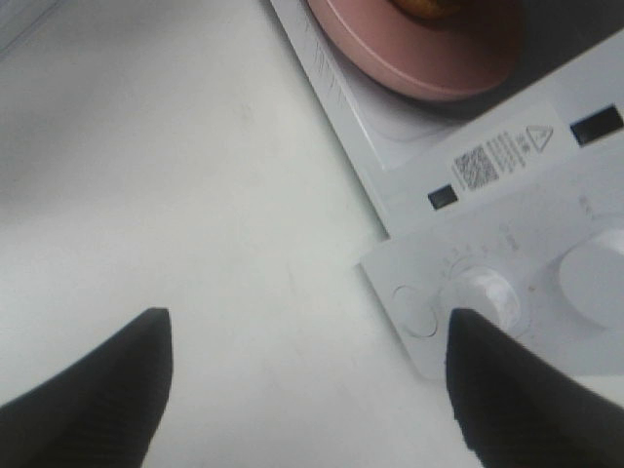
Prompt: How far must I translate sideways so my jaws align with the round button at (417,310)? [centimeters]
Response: Roughly 6.9 centimeters right for the round button at (417,310).

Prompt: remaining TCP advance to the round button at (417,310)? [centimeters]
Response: Around 16.1 centimeters forward.

